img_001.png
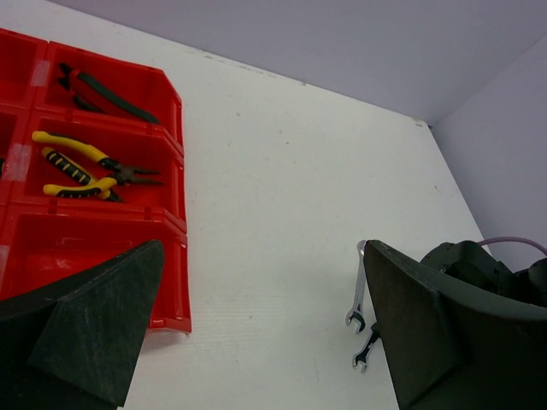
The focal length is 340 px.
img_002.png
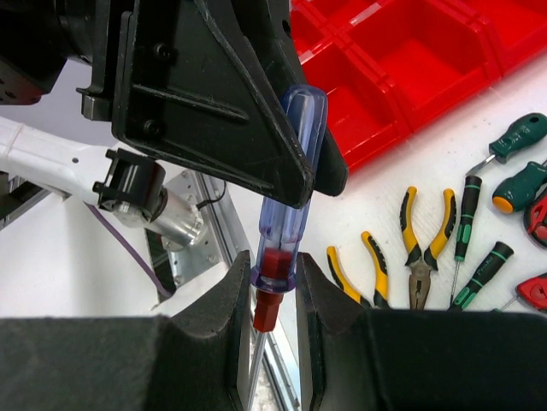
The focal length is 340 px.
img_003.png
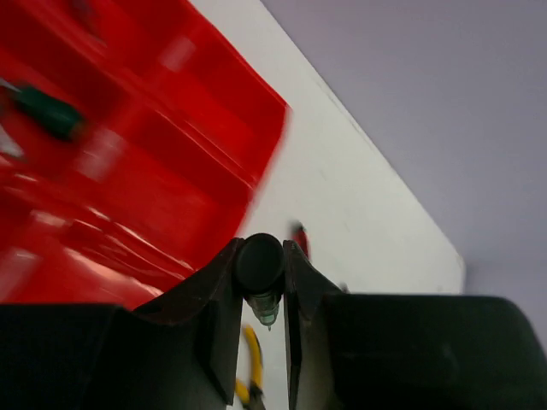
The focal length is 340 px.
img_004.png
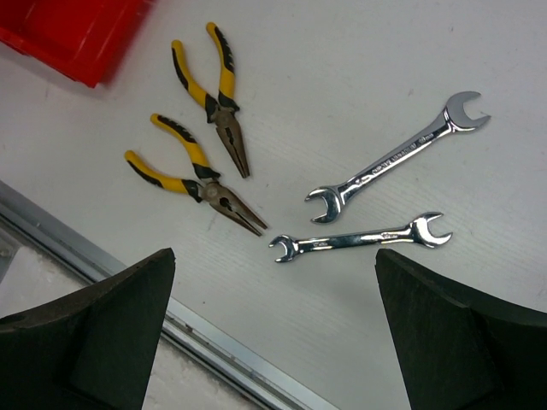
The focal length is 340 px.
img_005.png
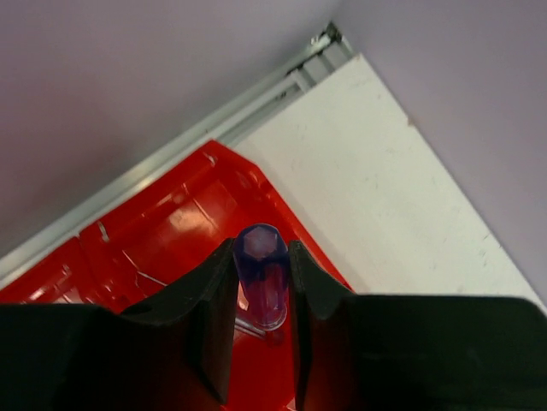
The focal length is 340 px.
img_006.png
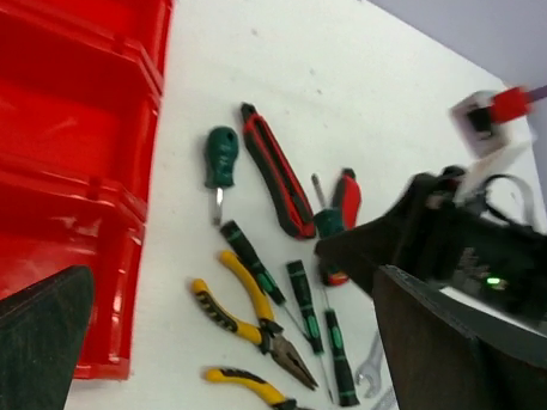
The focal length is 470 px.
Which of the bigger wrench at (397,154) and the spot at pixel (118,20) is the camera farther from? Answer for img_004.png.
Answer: spot at pixel (118,20)
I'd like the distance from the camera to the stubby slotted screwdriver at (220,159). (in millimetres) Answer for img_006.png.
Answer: 440
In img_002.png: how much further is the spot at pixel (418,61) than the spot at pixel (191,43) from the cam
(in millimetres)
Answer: 365
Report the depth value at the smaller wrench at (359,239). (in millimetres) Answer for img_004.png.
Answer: 283
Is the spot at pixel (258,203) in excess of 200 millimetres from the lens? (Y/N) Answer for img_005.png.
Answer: Y
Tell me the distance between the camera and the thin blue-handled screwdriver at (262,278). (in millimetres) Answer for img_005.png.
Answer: 118
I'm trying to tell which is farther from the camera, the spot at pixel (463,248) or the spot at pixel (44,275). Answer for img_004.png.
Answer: spot at pixel (44,275)
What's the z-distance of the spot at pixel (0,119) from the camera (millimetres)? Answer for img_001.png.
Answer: 343
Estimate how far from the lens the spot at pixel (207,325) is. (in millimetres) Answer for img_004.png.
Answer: 308
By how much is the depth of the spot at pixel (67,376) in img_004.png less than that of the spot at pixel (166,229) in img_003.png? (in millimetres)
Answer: 301
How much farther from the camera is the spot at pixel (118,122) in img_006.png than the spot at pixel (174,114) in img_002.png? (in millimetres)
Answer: 279
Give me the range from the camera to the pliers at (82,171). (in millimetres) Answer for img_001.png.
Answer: 375
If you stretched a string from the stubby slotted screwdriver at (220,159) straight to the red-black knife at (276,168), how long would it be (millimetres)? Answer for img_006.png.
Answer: 70
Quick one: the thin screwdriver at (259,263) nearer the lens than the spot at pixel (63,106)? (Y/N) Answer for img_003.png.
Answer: Y
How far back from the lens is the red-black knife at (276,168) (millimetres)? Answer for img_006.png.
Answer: 487
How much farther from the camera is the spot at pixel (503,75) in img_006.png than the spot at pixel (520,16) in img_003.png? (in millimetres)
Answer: 485
